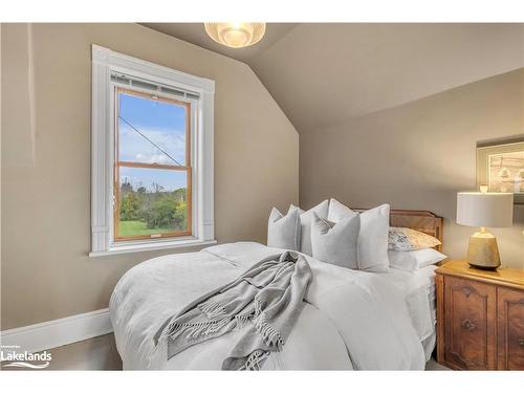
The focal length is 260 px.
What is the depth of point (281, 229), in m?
2.25
